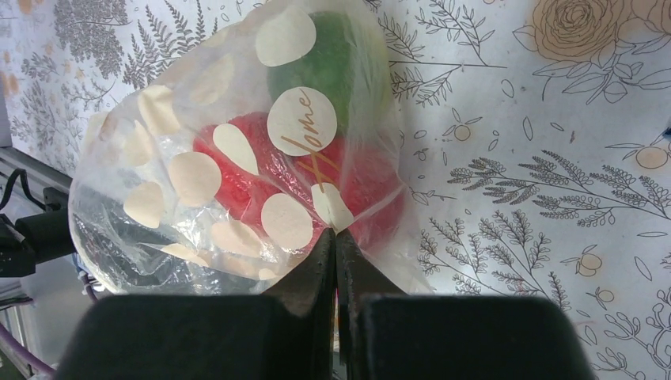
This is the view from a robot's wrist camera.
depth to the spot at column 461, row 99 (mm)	201
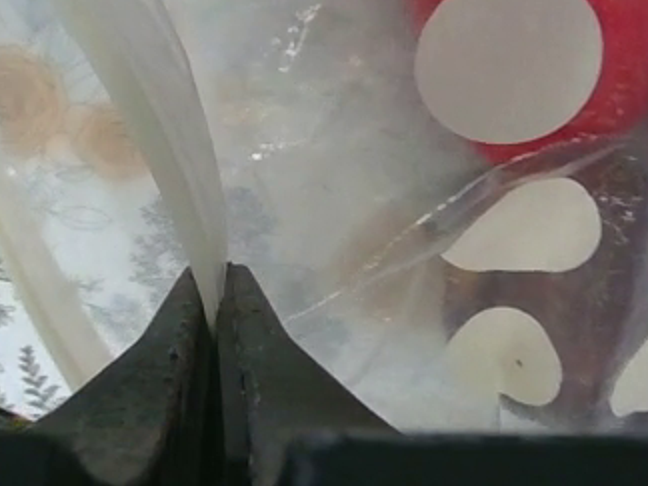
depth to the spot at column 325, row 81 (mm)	279
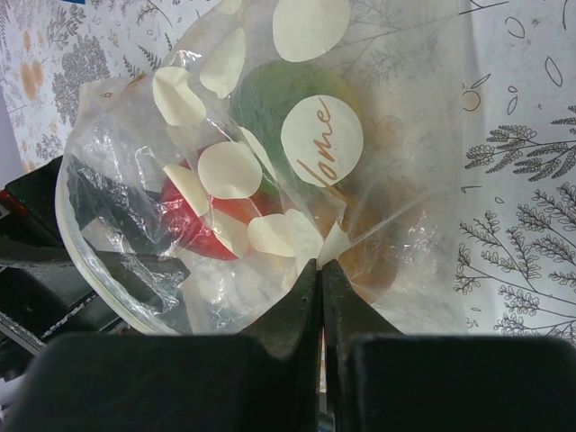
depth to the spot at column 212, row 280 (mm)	182
